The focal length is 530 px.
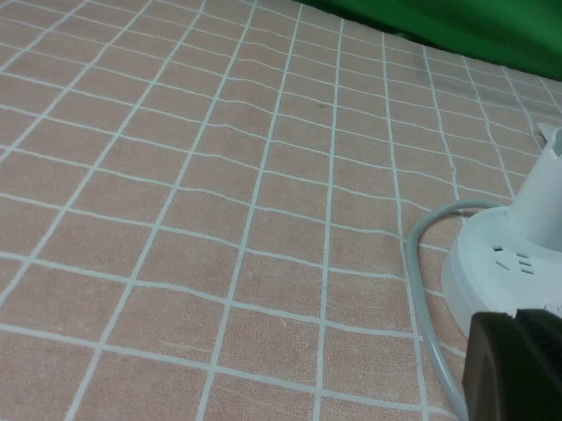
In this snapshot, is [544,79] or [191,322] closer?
[191,322]

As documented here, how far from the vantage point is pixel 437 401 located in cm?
24.9

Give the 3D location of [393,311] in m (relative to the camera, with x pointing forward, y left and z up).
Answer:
(0.289, -0.062, -0.056)

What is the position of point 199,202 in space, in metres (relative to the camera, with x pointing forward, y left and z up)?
(0.333, 0.051, 0.005)

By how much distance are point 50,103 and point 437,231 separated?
0.28 meters

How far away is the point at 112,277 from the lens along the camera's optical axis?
275mm

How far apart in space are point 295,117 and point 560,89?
1.214ft

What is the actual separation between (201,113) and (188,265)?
0.542 feet

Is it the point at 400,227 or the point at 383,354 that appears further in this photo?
the point at 400,227

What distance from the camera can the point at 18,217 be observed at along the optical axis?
29.6 centimetres

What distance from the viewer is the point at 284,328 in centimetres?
26.8

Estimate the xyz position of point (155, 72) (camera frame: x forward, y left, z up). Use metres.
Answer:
(0.453, 0.105, 0.116)

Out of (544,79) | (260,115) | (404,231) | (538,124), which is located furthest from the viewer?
(544,79)

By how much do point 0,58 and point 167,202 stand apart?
0.21 meters

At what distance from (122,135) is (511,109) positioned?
39.0 centimetres

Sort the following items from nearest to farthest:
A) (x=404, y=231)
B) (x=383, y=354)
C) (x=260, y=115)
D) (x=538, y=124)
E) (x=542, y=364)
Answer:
(x=542, y=364) < (x=383, y=354) < (x=404, y=231) < (x=260, y=115) < (x=538, y=124)

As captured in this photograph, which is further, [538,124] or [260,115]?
[538,124]

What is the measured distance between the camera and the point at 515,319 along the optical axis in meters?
0.11

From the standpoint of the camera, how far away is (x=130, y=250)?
29.2 centimetres

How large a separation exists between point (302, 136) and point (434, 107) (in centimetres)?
16.4

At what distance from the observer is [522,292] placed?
27.2cm

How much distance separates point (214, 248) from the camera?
303 mm

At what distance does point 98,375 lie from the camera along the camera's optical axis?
23.2cm
